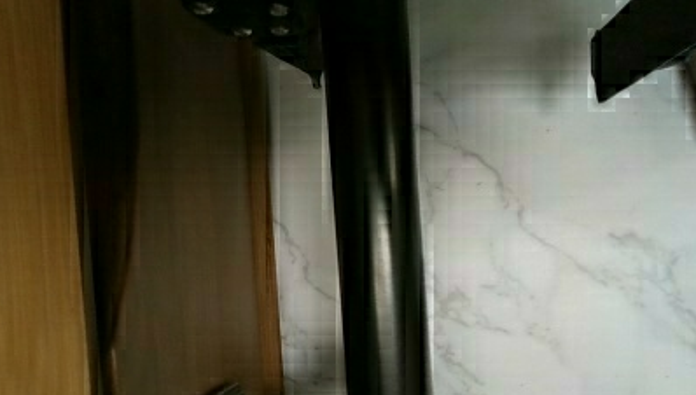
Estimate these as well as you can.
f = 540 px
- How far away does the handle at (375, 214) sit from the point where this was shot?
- 12.5 centimetres
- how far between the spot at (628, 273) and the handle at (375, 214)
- 12.6 centimetres
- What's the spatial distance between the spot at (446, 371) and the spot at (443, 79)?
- 11.3 centimetres
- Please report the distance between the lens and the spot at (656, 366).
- 20.1 centimetres
